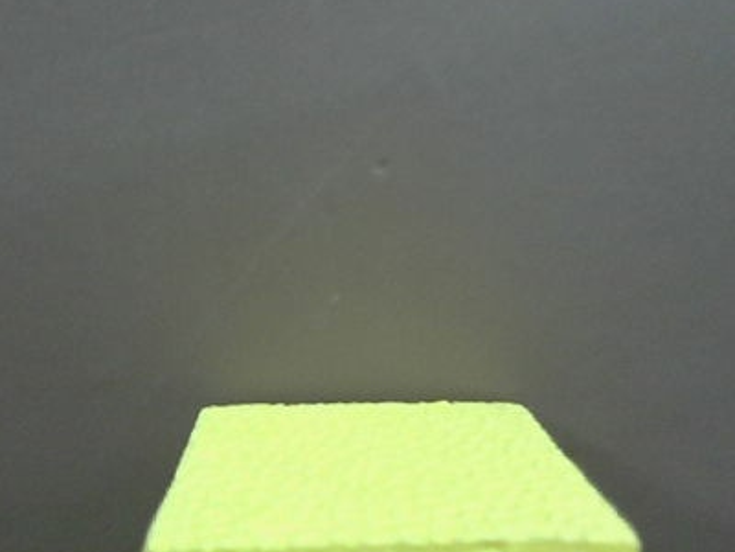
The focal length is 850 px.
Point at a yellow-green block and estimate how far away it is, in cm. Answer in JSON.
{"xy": [302, 506], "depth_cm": 11.7}
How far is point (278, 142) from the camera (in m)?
0.165
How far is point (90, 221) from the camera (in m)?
0.165
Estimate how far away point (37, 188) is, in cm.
16.6
